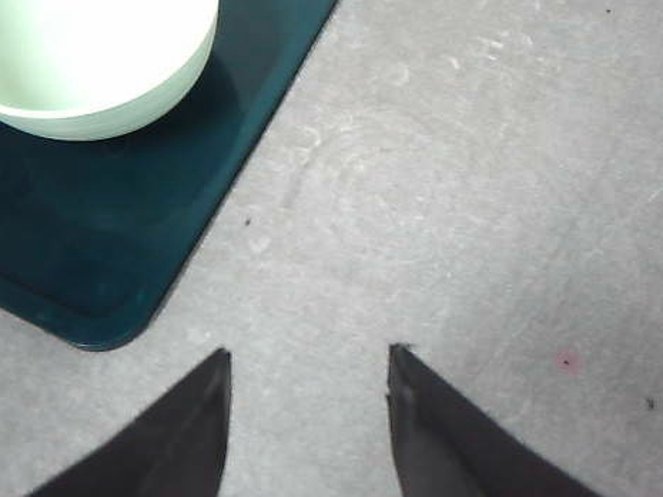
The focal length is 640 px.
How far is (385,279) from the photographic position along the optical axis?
0.999ft

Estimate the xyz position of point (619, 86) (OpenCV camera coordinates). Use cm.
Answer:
(15.4, -8.7, 34.8)

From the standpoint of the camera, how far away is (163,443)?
3.47 inches

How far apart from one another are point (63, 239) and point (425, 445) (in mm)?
253

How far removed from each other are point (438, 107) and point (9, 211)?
0.731 feet

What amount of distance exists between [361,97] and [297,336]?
0.13 m

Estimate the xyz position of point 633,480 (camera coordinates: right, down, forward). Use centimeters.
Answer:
(12.4, 9.5, 27.6)

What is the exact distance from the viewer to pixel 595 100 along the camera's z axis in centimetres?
34.4

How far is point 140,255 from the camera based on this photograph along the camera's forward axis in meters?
0.30

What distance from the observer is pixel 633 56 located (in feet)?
1.17

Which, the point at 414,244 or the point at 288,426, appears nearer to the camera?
the point at 288,426

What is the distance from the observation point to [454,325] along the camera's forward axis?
11.72 inches

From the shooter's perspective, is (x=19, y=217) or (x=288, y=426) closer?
(x=288, y=426)

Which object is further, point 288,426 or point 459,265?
point 459,265

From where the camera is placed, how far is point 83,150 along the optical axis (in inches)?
12.69

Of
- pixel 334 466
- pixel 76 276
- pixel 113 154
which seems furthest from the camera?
pixel 113 154

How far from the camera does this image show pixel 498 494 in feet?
0.25

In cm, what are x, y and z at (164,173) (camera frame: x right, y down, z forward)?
(-8.4, -3.8, 31.8)

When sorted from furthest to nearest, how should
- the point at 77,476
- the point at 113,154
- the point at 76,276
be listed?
the point at 113,154, the point at 76,276, the point at 77,476

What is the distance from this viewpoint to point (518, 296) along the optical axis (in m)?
0.30

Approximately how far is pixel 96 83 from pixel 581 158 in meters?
0.25

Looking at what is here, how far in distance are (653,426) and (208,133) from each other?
244mm
